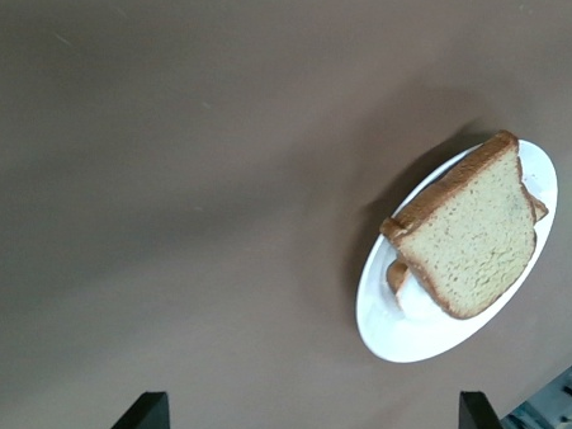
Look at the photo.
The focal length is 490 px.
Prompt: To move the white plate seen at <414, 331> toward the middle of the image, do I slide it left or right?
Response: left

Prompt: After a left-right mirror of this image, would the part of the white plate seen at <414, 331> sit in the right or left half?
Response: left

